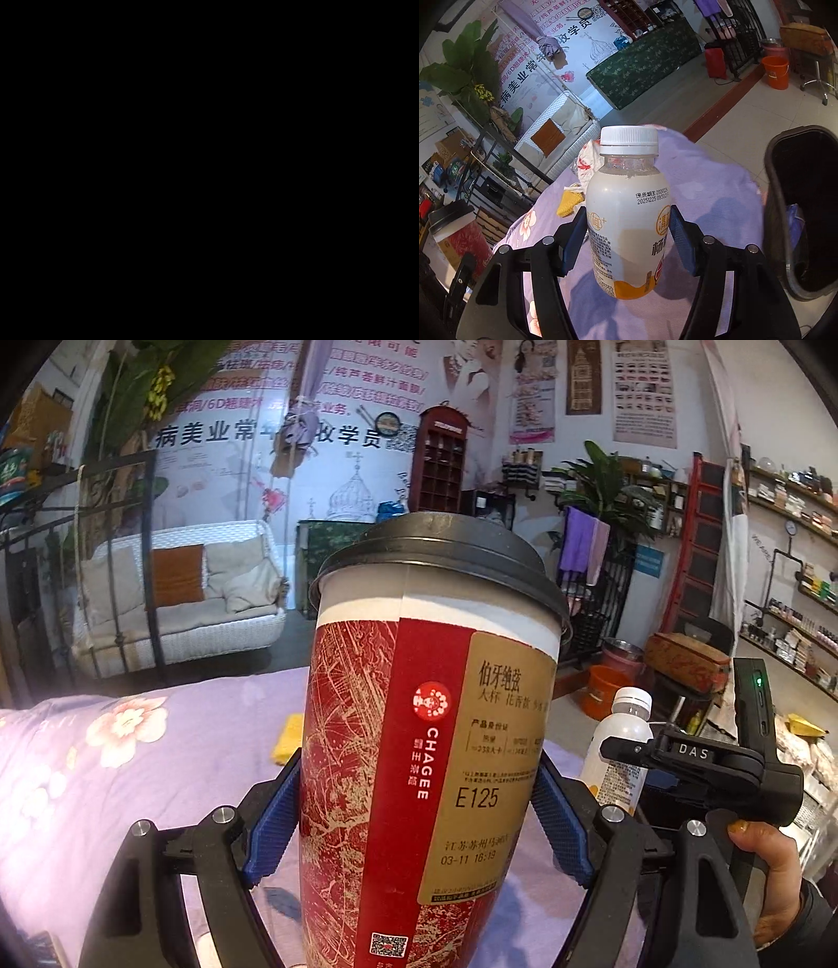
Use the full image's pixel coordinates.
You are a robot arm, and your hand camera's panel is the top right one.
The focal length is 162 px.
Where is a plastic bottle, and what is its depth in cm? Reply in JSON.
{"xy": [629, 209], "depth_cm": 8.5}
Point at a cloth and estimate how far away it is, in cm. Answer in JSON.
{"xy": [706, 188], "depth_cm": 20.0}
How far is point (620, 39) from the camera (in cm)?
186.8
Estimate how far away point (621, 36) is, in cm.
188.1
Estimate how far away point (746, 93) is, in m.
1.07
